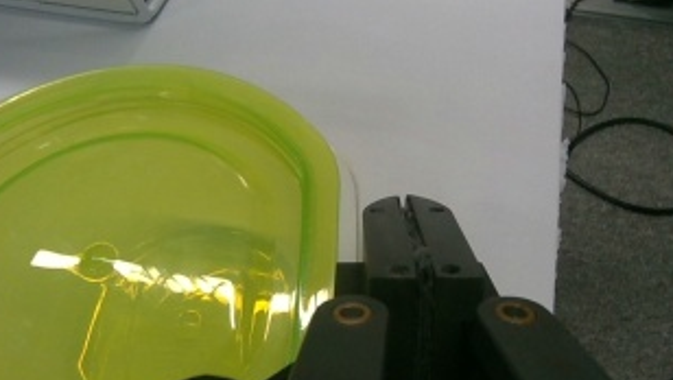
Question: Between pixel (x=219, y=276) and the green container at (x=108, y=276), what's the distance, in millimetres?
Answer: Around 40 mm, point to point.

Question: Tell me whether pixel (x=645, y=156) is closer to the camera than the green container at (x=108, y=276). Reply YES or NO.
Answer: NO

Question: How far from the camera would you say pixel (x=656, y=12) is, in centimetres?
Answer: About 109.0 cm from the camera.

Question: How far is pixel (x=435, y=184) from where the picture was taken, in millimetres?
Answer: Roughly 176 mm.

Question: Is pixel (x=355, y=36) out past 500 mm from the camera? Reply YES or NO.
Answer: NO

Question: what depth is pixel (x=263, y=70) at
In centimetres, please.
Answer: About 20.9 cm.

